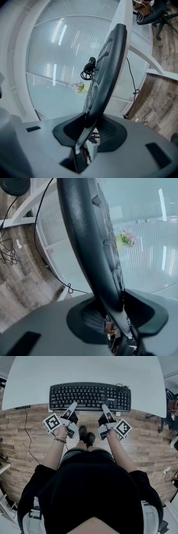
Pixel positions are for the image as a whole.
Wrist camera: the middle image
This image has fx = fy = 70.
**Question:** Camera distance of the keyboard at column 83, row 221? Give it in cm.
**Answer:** From the viewpoint of this photo, the keyboard at column 83, row 221 is 4.8 cm away.

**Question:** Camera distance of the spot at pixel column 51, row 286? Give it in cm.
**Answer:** From the viewpoint of this photo, the spot at pixel column 51, row 286 is 89.9 cm away.

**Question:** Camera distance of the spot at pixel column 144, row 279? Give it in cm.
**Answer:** From the viewpoint of this photo, the spot at pixel column 144, row 279 is 76.7 cm away.

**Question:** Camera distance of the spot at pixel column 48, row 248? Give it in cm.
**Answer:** From the viewpoint of this photo, the spot at pixel column 48, row 248 is 84.5 cm away.

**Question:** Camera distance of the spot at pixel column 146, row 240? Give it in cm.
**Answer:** From the viewpoint of this photo, the spot at pixel column 146, row 240 is 52.3 cm away.

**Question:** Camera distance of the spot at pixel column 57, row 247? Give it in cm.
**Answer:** From the viewpoint of this photo, the spot at pixel column 57, row 247 is 80.1 cm away.

